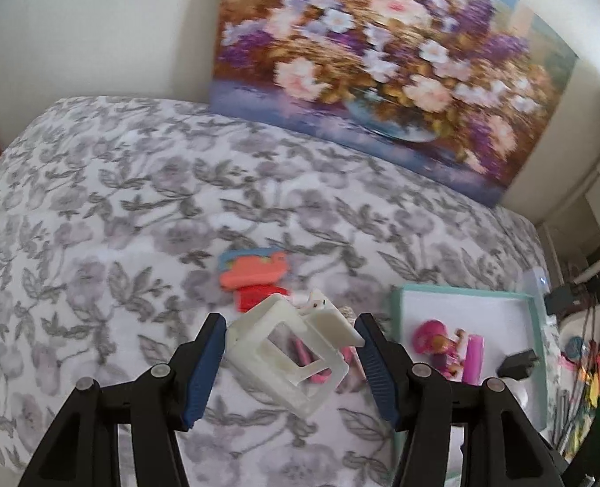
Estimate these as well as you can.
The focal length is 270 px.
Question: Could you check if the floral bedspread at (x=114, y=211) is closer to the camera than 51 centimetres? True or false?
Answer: true

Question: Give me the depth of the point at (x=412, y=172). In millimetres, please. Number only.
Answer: 445

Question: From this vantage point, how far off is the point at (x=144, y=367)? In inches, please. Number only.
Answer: 8.2

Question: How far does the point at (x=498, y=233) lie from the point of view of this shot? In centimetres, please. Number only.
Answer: 42.1

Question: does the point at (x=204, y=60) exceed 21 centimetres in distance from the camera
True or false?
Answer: true

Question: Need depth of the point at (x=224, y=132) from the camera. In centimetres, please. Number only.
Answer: 40.4

